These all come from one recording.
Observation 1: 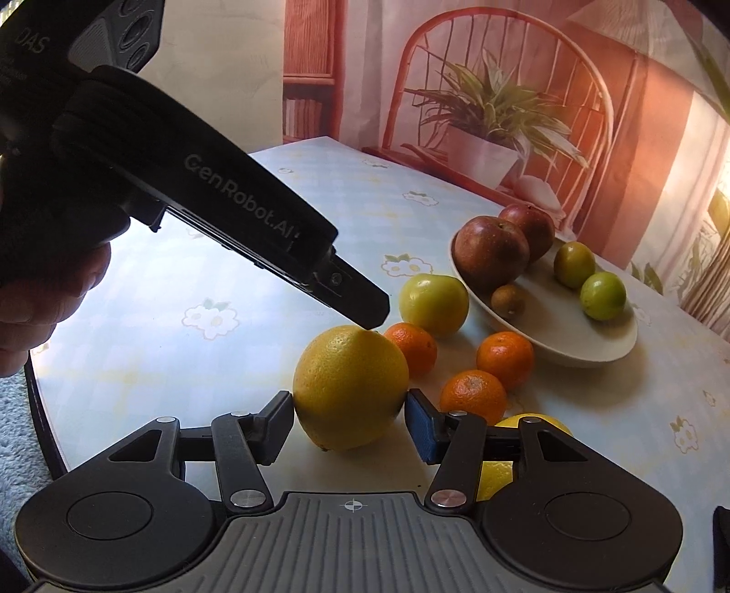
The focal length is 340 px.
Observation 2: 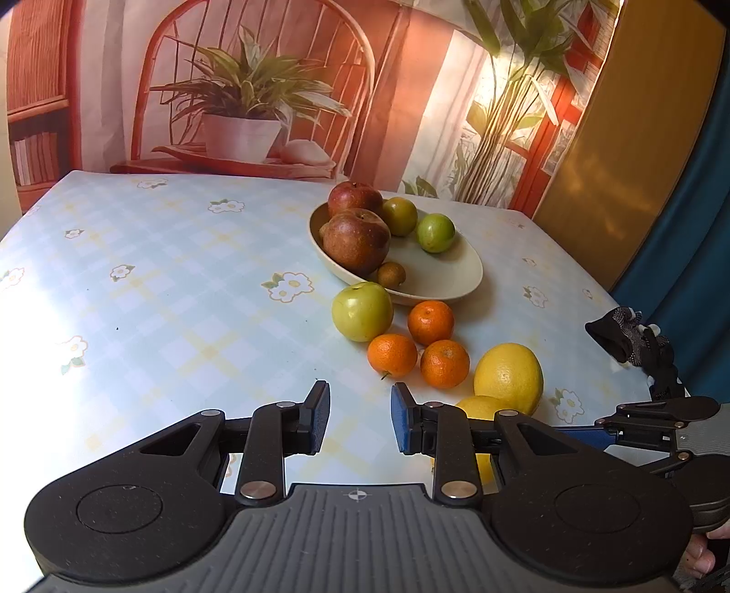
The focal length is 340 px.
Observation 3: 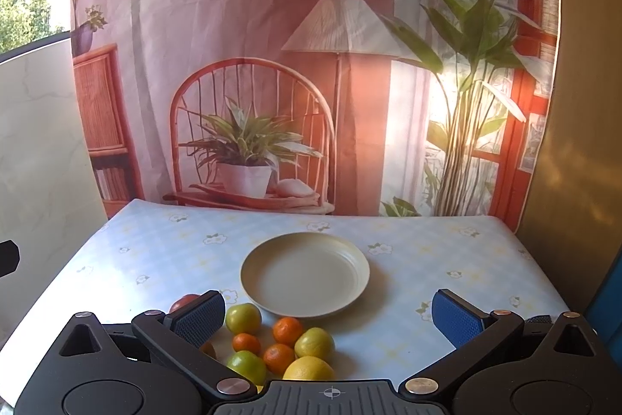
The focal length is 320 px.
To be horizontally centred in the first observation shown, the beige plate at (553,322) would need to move left.
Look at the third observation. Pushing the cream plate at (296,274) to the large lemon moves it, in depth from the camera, closer
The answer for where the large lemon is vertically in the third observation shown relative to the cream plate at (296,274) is down.
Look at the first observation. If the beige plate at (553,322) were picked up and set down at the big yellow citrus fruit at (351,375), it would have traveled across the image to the left.
